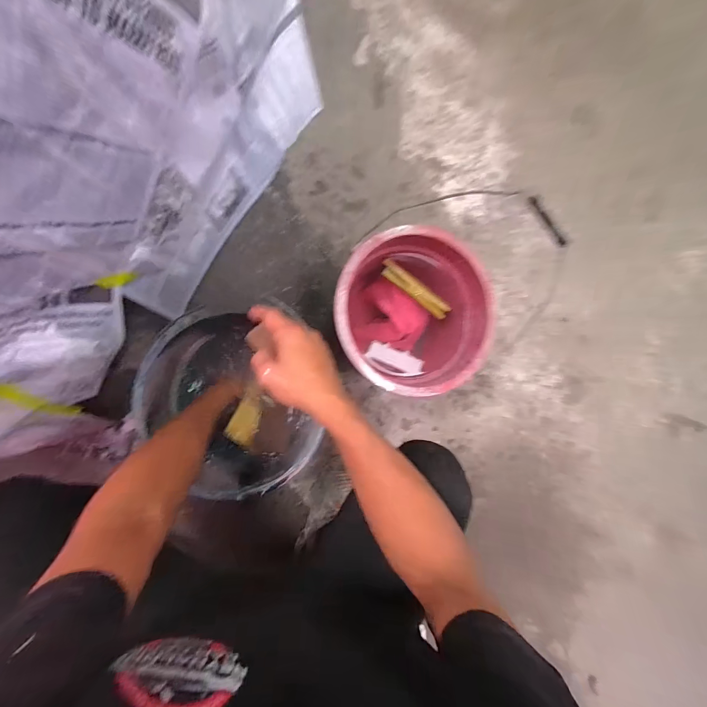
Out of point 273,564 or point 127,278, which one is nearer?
point 127,278

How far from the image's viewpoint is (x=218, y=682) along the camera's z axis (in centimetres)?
20.9

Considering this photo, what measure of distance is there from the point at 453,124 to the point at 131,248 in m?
0.768

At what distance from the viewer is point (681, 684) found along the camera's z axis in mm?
1195

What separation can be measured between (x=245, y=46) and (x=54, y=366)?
493 mm

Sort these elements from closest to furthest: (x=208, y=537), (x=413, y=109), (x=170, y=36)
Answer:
(x=170, y=36)
(x=208, y=537)
(x=413, y=109)

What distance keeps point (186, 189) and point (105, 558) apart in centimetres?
45.9

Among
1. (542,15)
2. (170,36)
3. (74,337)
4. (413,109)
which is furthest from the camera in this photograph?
(542,15)

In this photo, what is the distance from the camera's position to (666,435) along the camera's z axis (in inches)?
34.96

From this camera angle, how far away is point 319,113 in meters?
0.700

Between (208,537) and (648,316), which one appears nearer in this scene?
(208,537)

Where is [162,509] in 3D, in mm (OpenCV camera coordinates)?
(-189, 155, 308)

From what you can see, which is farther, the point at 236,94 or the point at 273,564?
the point at 273,564

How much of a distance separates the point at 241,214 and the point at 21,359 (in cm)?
44.1

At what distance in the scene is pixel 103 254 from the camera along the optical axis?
1.241 ft

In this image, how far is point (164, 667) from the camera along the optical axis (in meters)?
0.206

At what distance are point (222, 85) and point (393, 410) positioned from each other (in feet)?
2.093

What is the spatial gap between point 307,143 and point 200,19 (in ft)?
1.349

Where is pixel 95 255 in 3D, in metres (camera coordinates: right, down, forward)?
(-0.306, -0.116, 0.368)

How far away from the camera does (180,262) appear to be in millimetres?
560

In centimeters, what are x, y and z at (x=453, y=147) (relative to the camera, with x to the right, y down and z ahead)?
(24.6, -50.5, 76.6)

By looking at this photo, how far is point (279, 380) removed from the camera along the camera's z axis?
32.6cm

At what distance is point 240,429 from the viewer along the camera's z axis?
0.505m
